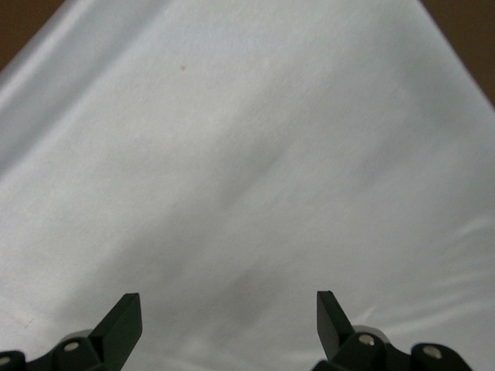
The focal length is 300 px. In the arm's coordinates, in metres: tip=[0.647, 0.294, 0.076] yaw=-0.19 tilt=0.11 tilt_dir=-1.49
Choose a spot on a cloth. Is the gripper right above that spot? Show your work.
Cloth: pixel (224, 160)
Spot straight below the gripper: (232, 239)
Error right in the picture ≈ -0.004 m
Error up in the picture ≈ 0.063 m
Picture right, in the arm's axes = (cos(yaw), sin(yaw)) = (cos(-0.19), sin(-0.19)) = (0.982, -0.189)
Picture up, in the arm's axes = (-sin(yaw), cos(yaw)) = (0.189, 0.982)
Move = error right × picture right + error up × picture up = -0.004 × (0.982, -0.189) + 0.063 × (0.189, 0.982) = (0.008, 0.063) m
New position = tip + move = (0.647, 0.294) + (0.008, 0.063) = (0.655, 0.357) m
Distance to move = √(0.008² + 0.063²) = 0.064 m
Lined up (within 0.02 m)? 0.064 ≥ 0.02, so no
